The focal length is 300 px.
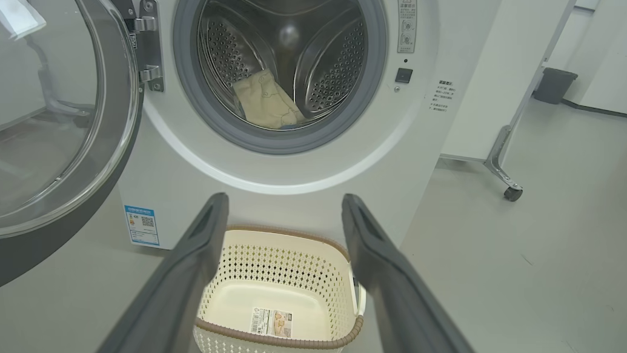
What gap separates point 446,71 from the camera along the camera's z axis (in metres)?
0.436

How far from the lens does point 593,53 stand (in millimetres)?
2870

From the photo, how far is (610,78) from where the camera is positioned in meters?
2.877

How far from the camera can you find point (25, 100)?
0.807 ft

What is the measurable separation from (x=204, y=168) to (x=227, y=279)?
24.6 centimetres

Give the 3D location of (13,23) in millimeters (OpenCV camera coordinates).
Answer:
(-257, -131, 212)

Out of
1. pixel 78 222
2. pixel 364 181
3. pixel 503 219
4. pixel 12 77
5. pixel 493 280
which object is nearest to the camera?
pixel 12 77

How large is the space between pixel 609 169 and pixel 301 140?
1966 millimetres

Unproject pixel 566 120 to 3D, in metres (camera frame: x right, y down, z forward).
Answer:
(2.051, -0.457, 2.499)

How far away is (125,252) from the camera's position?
650 mm

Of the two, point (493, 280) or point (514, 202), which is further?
point (514, 202)

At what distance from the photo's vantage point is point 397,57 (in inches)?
17.33

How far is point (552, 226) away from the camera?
3.503ft

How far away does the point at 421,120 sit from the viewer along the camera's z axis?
47.6cm

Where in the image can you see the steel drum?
(284, 50)

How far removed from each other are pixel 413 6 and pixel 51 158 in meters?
0.494

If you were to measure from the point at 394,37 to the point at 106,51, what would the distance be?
0.379 meters

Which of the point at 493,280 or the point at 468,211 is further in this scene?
the point at 468,211

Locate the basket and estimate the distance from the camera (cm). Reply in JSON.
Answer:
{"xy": [278, 251], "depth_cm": 61.5}
